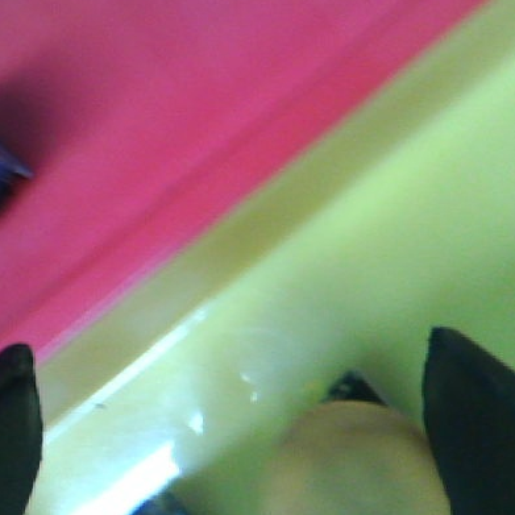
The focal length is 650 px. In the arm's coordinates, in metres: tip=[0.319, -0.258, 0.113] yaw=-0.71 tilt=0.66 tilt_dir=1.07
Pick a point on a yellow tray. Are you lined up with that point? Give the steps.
Yellow tray: pixel (476, 202)
Spot straight below the gripper: (287, 394)
Gap right in the image ≈ 0.062 m
Gap up in the image ≈ 0.057 m
Image right, in the arm's axes = (cos(yaw), sin(yaw)) = (cos(-0.71), sin(-0.71)) = (0.758, -0.652)
Image up, in the arm's axes = (-sin(yaw), cos(yaw)) = (0.652, 0.758)
Move = gap right × image right + gap up × image up = 0.062 × (0.758, -0.652) + 0.057 × (0.652, 0.758) = (0.084, 0.003) m
Target = tip + move = (0.319, -0.258) + (0.084, 0.003) = (0.403, -0.255) m
Length of the move = √(0.084² + 0.003²) = 0.084 m
Lined up (within 0.02 m)? 0.084 ≥ 0.02, so no
